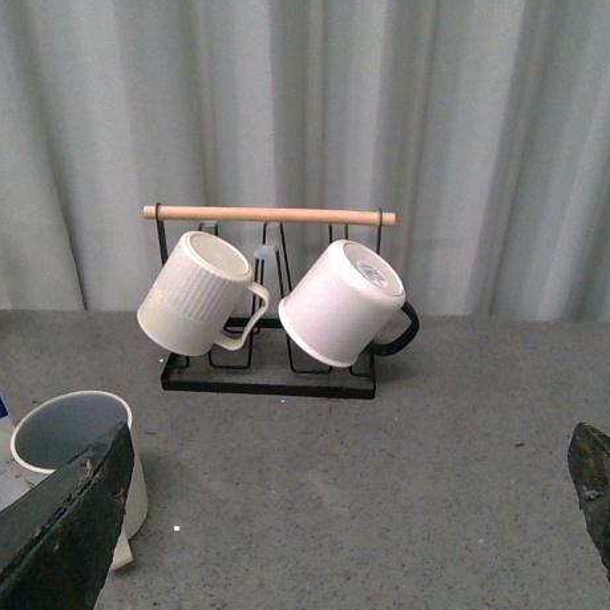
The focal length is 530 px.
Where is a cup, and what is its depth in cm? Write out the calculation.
Position in the image: (200, 285)
Endpoints: (174, 352), (237, 250)
Apparent size = sqrt((237 - 174)^2 + (352 - 250)^2) = 120 px
True size ≈ 11.6 cm
Depth = focal length * true size / apparent size = 530 * 11.6 / 120 = 51.2 cm
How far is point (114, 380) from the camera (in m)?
0.575
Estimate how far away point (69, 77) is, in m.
0.580
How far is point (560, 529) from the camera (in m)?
0.413
